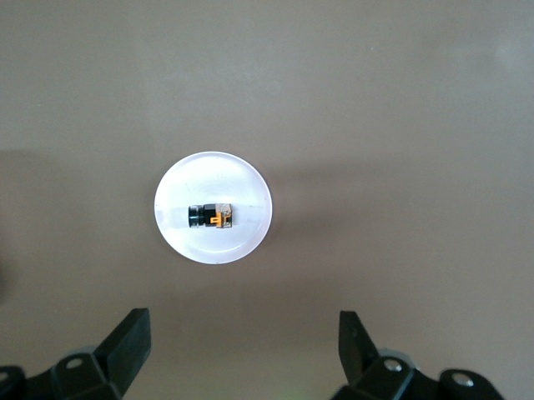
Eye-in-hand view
Let's figure out how wide the component at (209, 214) is. Answer in cm. Answer in JSON. Answer: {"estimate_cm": 3.4}
Length of the component at (209, 214) in cm? Answer in JSON. Answer: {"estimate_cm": 6.5}
